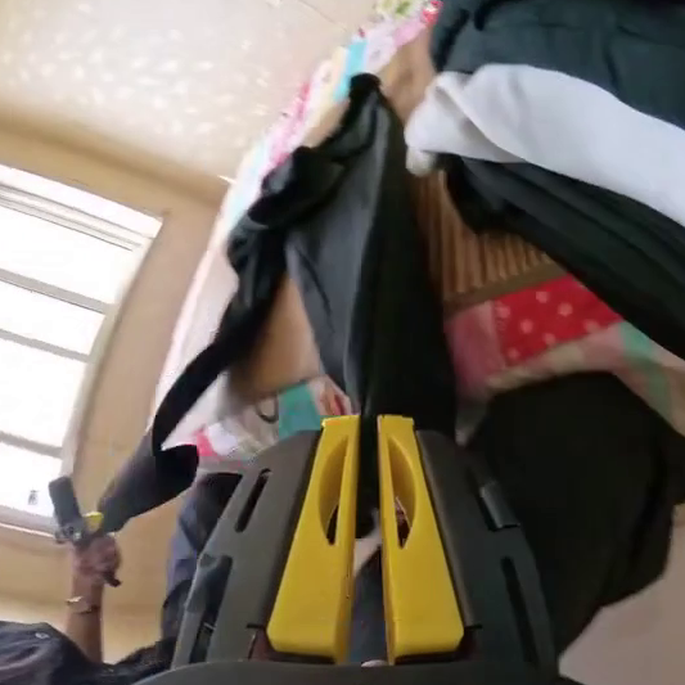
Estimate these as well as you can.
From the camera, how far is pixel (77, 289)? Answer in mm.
1756 millimetres
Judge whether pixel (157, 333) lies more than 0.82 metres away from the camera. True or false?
True
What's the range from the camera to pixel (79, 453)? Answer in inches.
54.4 inches
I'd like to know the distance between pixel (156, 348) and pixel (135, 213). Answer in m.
0.845 metres
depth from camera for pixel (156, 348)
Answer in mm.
1710 millimetres
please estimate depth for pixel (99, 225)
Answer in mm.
1897 millimetres
